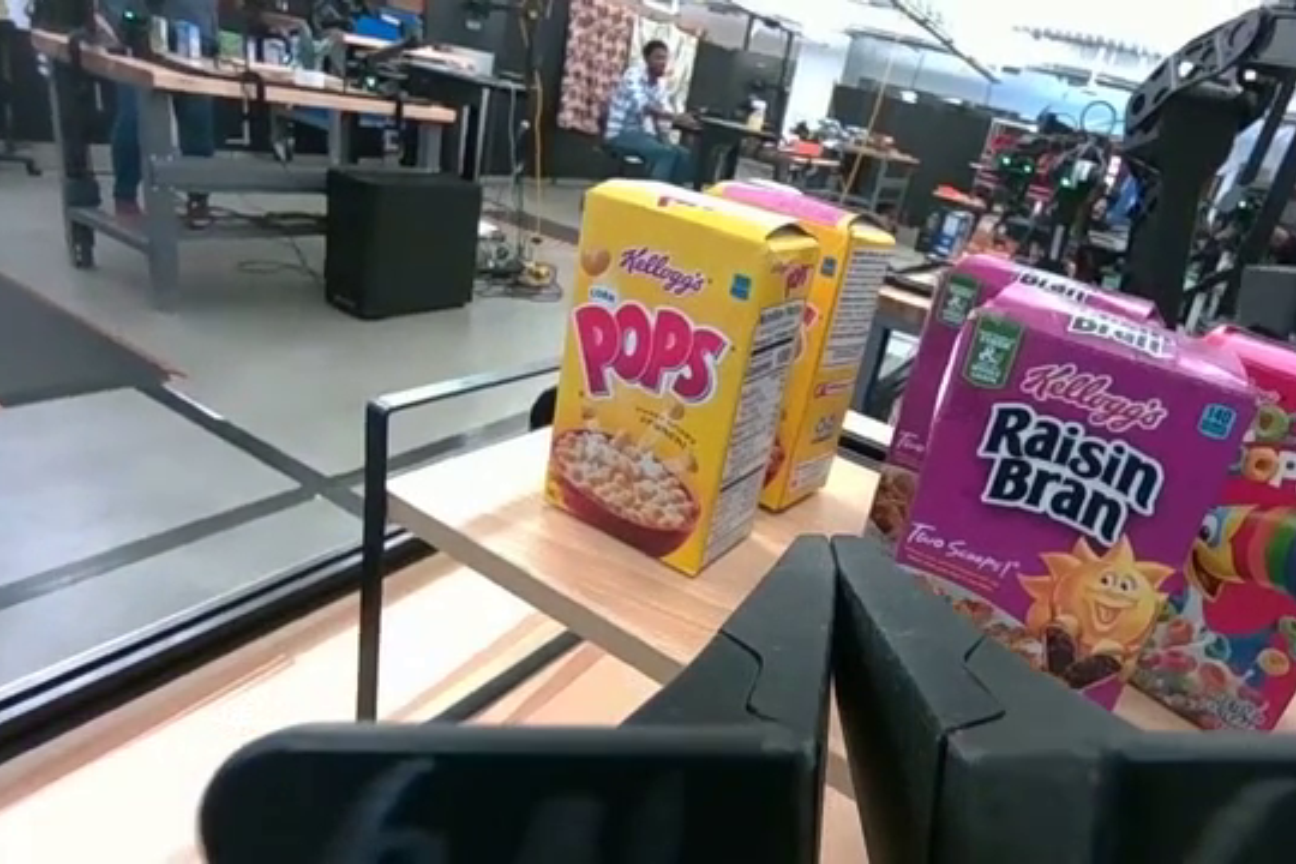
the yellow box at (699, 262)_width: 81 millimetres
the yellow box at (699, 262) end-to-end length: 130 millimetres
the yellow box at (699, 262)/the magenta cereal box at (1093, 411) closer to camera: the magenta cereal box
